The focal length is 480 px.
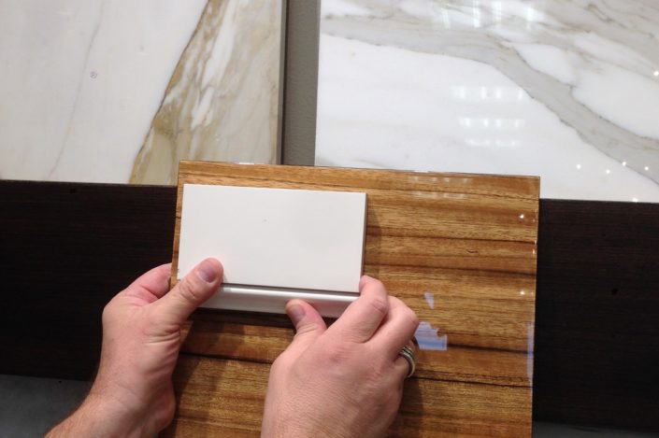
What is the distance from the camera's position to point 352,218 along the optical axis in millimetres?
396

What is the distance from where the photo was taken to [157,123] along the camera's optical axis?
58cm

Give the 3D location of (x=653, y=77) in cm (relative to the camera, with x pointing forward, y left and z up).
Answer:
(51, -34, 15)

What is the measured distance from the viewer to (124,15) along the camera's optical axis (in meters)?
0.58

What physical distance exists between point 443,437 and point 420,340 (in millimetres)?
80

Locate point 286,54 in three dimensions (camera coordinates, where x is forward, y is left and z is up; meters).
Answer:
(0.59, 0.05, 0.20)

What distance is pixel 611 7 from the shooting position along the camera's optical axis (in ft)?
1.71

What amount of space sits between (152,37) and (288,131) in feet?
0.64

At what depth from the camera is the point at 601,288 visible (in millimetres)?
472

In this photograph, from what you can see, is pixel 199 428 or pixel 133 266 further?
pixel 133 266

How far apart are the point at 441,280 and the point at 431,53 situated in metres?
0.27

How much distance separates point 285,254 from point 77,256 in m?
0.29

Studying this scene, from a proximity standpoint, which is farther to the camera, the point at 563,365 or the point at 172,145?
the point at 172,145

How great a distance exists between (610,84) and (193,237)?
0.46 metres

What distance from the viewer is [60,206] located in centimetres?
55

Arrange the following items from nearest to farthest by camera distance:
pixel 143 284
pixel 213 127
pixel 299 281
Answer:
pixel 299 281 → pixel 143 284 → pixel 213 127

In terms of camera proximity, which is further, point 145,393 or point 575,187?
point 575,187

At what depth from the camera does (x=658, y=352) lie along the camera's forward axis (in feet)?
1.55

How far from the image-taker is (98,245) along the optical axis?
0.54 metres

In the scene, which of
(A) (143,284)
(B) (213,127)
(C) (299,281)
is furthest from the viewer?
(B) (213,127)

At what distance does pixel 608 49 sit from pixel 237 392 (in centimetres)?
52

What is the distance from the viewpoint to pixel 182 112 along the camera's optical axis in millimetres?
573

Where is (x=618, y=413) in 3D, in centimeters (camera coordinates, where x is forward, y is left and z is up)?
(48, -29, -20)
